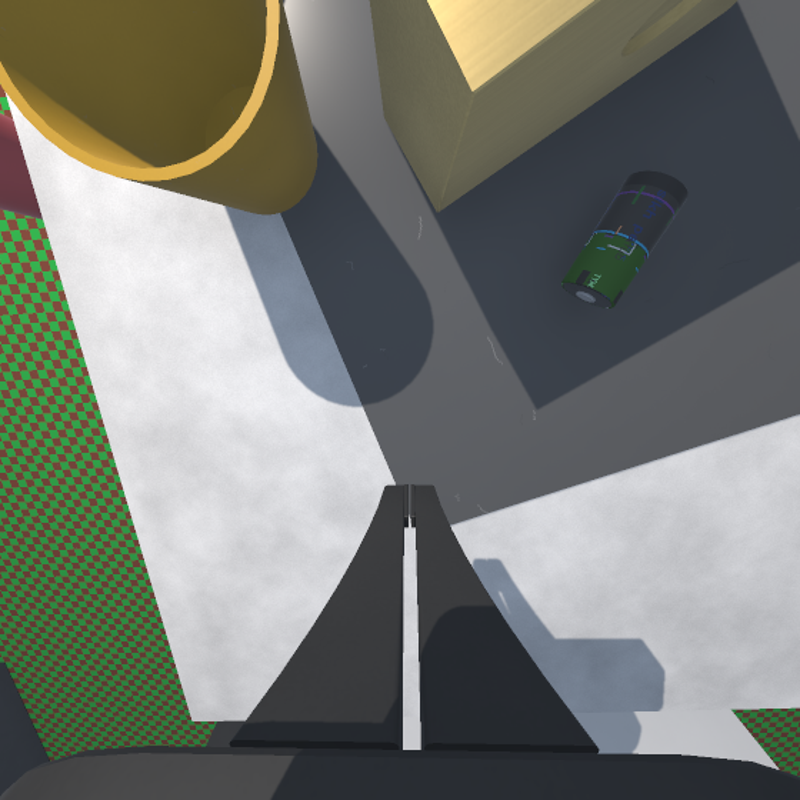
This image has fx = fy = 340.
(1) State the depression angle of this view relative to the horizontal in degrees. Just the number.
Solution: 75
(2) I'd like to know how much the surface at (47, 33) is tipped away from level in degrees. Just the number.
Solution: 82
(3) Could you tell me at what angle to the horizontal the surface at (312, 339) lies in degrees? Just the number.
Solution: 0
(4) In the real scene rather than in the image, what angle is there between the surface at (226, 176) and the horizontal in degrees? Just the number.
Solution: 82
